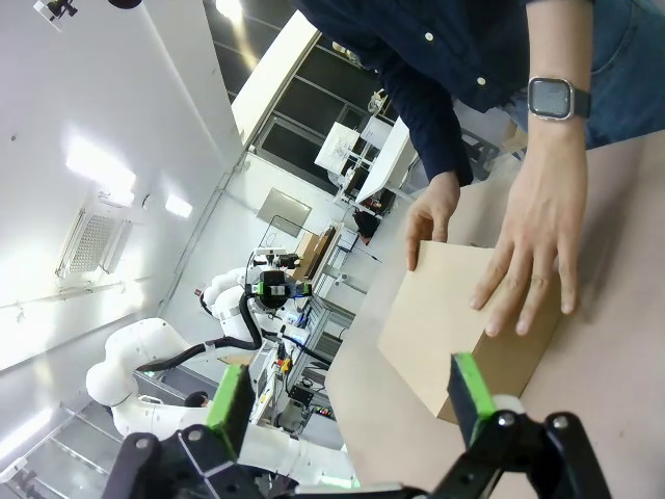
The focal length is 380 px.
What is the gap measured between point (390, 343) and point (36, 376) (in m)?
3.374

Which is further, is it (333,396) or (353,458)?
(333,396)

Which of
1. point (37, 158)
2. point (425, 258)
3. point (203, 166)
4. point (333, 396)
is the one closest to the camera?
point (425, 258)

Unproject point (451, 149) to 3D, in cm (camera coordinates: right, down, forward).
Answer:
(19.6, -17.7, 57.5)

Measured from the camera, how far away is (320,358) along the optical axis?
2.222 meters

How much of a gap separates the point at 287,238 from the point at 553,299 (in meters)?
5.773

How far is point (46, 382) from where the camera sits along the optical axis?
259.0 cm

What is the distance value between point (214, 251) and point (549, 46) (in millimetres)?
5989

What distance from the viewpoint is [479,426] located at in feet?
0.315

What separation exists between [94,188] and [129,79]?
2.749 ft

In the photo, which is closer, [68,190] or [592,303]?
[592,303]

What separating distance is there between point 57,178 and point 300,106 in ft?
16.168

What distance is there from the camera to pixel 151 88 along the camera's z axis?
2428 millimetres

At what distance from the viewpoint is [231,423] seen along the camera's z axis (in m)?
0.112

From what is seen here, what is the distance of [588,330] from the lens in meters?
0.297

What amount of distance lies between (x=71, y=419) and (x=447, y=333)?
422.8 centimetres

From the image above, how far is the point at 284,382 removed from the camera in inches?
90.16

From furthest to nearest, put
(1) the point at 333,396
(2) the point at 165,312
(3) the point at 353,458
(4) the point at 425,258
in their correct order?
(2) the point at 165,312, (1) the point at 333,396, (3) the point at 353,458, (4) the point at 425,258

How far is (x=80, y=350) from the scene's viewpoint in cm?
316.6

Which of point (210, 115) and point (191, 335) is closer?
point (210, 115)

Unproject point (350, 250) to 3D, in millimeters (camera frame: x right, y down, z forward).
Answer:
(274, -107, 5425)

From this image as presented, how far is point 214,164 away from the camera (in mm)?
4984

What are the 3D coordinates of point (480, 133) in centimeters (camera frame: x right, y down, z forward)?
(121.3, -101.0, 277.4)
